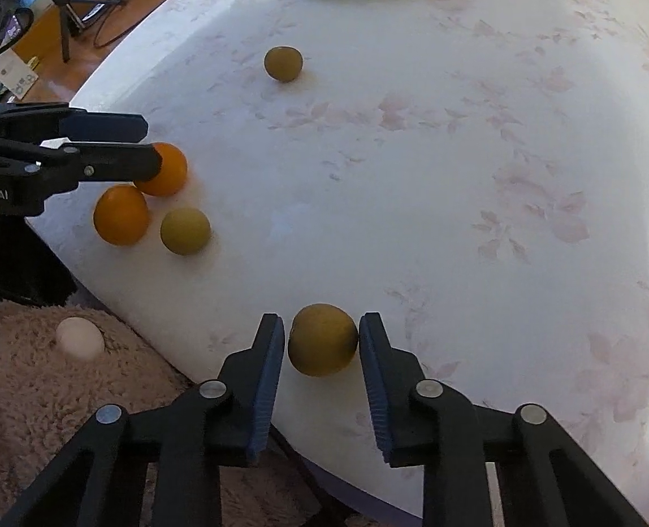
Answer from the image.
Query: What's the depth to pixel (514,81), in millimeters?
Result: 159 millimeters
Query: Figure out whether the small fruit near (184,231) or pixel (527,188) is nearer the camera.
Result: pixel (527,188)
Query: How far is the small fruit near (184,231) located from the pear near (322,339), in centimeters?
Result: 8.9 centimeters
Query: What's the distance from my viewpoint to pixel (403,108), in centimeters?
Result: 17.1 centimeters
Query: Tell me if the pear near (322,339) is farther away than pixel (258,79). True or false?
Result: false
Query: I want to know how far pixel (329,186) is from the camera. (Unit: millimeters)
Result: 166 millimeters
